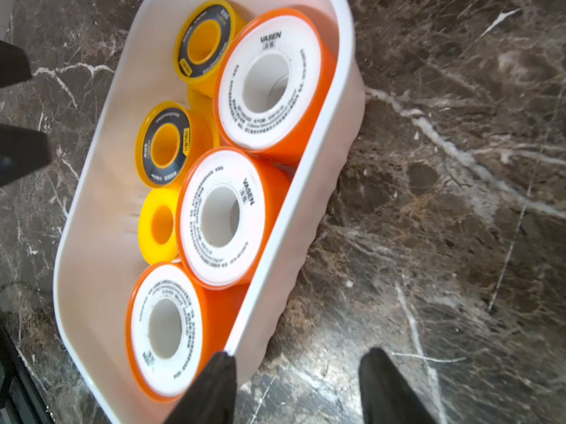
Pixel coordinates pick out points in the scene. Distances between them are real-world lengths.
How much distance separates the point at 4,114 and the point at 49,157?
475 mm

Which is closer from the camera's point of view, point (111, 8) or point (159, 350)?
point (159, 350)

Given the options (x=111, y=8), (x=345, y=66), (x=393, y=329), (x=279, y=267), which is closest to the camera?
(x=345, y=66)

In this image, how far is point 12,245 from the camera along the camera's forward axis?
42.3 centimetres

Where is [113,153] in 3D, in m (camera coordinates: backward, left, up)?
(-0.221, 0.124, 0.041)

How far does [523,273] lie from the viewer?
134mm

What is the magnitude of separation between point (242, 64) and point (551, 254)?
0.178 metres

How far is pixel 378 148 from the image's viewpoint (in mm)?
172

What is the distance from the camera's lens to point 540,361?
0.129 m

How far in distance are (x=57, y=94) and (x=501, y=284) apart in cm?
50.4

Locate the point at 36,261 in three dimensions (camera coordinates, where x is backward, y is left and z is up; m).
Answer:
(-0.382, 0.304, -0.056)

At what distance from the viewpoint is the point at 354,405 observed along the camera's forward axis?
17.1 cm

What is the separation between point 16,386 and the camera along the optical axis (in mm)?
378

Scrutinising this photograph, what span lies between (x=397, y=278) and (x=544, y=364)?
0.069 metres

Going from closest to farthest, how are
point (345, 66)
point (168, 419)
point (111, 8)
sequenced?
point (168, 419) < point (345, 66) < point (111, 8)

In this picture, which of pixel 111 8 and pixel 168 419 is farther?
pixel 111 8

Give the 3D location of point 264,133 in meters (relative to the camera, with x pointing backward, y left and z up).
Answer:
(-0.150, 0.009, 0.038)

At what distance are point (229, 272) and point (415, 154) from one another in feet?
0.386

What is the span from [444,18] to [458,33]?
0.012 metres

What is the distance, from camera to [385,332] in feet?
0.539

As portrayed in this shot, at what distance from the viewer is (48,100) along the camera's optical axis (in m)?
0.401

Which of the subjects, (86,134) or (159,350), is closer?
(159,350)

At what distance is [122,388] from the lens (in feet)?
0.617
